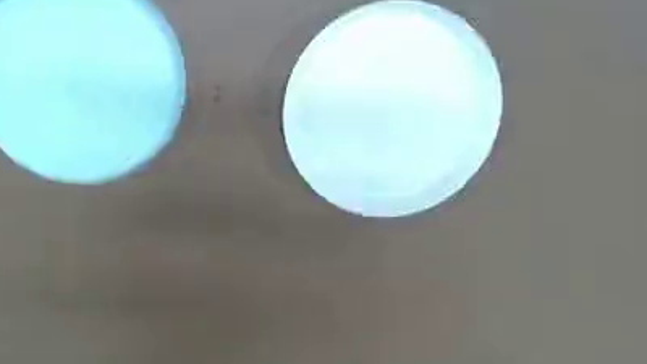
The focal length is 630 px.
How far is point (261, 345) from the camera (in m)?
0.614
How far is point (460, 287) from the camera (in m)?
0.596
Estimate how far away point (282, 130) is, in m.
0.546
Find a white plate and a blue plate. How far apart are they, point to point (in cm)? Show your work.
White plate: at (393, 107), depth ≈ 53.7 cm
Blue plate: at (75, 78), depth ≈ 50.8 cm
Gap across the image ≈ 26.7 cm
Depth gap = 53.7 - 50.8 = 2.9 cm
Straight-line distance = √(gap across the image² + depth gap²) = √(26.7² + 2.9²) = 26.9 cm
